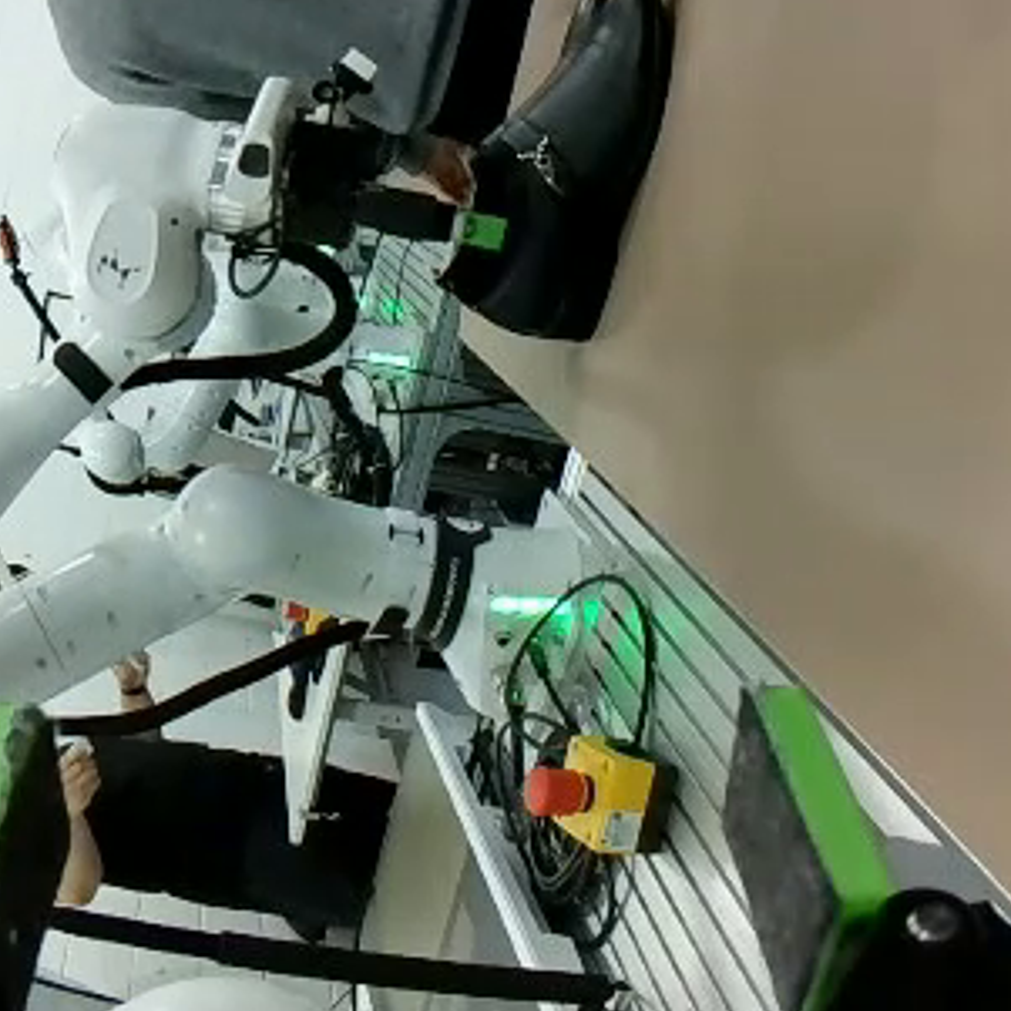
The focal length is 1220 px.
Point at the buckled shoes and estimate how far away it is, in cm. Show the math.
Position in the image: (569, 166)
Edge pixels: (500, 127), (641, 171)
Span in the image = √((641 - 500)² + (171 - 127)²) = 148 px
True span ≈ 10.7 cm
Distance from the camera = focal length × true span / span in the image = 1220 × 10.7 / 148 = 88.2 cm
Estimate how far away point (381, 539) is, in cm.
110.6
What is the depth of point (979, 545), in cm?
39.0
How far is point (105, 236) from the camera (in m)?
0.88
